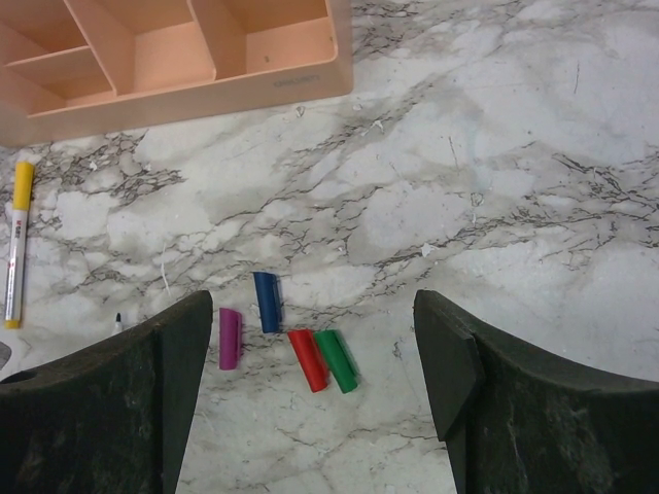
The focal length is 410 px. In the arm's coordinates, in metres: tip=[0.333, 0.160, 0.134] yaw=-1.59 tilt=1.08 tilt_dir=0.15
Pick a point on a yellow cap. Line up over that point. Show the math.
Yellow cap: at (23, 186)
Going straight down, the gripper lands at: (373, 306)
Error right in the picture ~ -0.295 m
Error up in the picture ~ 0.105 m
Picture right, in the arm's axes = (cos(yaw), sin(yaw)) = (cos(-1.59), sin(-1.59)) = (-0.019, -1.000)
Picture up, in the arm's axes = (-sin(yaw), cos(yaw)) = (1.000, -0.019)
Move = error right * picture right + error up * picture up = -0.295 * (-0.019, -1.000) + 0.105 * (1.000, -0.019) = (0.111, 0.293) m
Target = tip + move = (0.333, 0.160) + (0.111, 0.293) = (0.444, 0.453) m
Length of the move = sqrt(0.111**2 + 0.293**2) = 0.313 m
Already lined up (within 0.02 m)? 0.313 >= 0.02, so no
